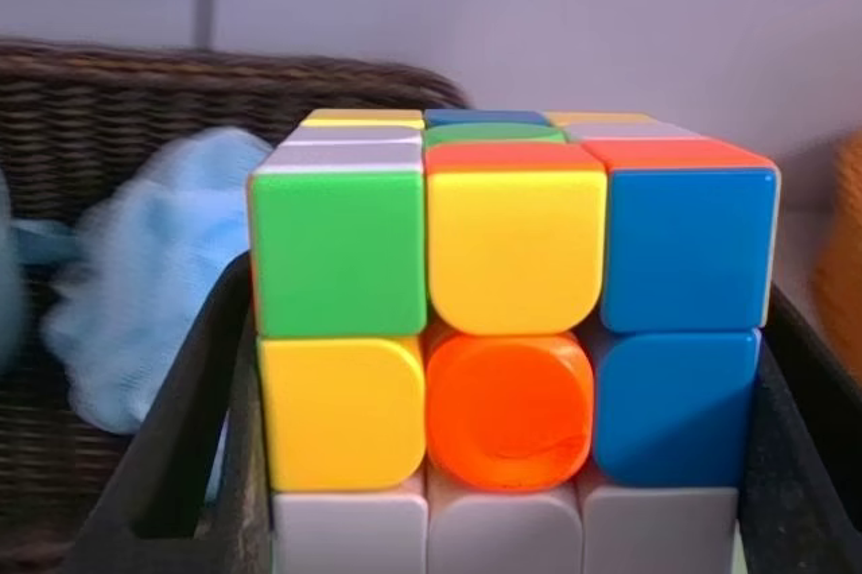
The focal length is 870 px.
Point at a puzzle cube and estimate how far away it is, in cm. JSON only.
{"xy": [512, 189], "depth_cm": 8.8}
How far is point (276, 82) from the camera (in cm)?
35.6
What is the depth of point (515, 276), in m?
0.091
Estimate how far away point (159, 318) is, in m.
0.324
